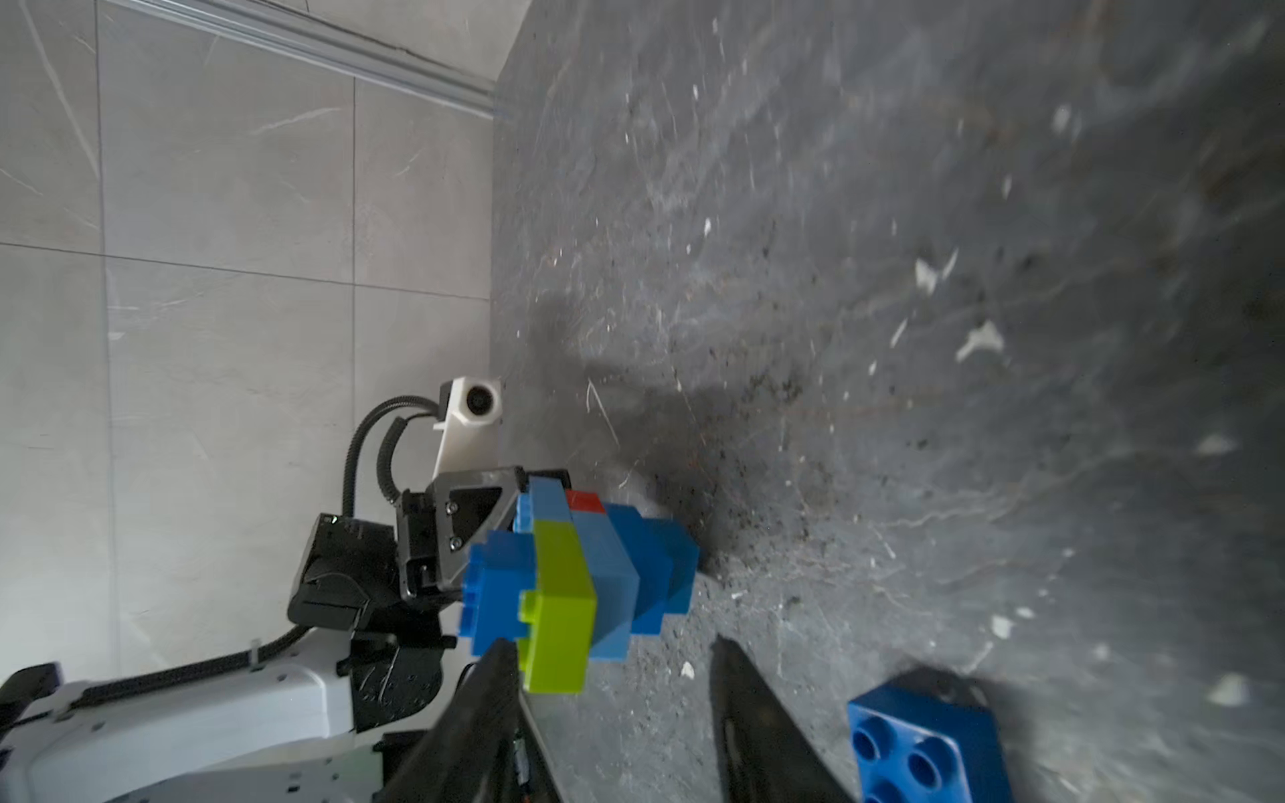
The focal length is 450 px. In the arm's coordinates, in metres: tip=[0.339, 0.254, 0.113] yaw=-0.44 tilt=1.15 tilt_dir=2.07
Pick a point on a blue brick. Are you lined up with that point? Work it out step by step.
Blue brick: at (609, 561)
Spot straight below the gripper: (892, 593)
Error right in the image ≈ -0.063 m
Error up in the image ≈ 0.004 m
Image right, in the arm's axes = (cos(yaw), sin(yaw)) = (cos(-0.44), sin(-0.44)) = (0.905, -0.426)
Image up, in the arm's axes = (-sin(yaw), cos(yaw)) = (0.426, 0.905)
Move = error right × image right + error up × image up = -0.063 × (0.905, -0.426) + 0.004 × (0.426, 0.905) = (-0.055, 0.030) m
New position = tip + move = (0.339, 0.254) + (-0.055, 0.030) = (0.284, 0.284) m
Distance to move = √((-0.055)² + 0.030²) = 0.063 m
Lined up (within 0.02 m)? 0.063 ≥ 0.02, so no
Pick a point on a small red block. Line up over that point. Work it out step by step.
Small red block: at (591, 503)
Spot straight below the gripper: (892, 593)
Error right in the image ≈ -0.112 m
Error up in the image ≈ 0.018 m
Image right, in the arm's axes = (cos(yaw), sin(yaw)) = (cos(-0.44), sin(-0.44)) = (0.905, -0.426)
Image up, in the arm's axes = (-sin(yaw), cos(yaw)) = (0.426, 0.905)
Move = error right × image right + error up × image up = -0.112 × (0.905, -0.426) + 0.018 × (0.426, 0.905) = (-0.094, 0.064) m
New position = tip + move = (0.339, 0.254) + (-0.094, 0.064) = (0.245, 0.318) m
Distance to move = √((-0.094)² + 0.064²) = 0.114 m
Lined up before the move (within 0.02 m)? 0.114 ≥ 0.02, so no
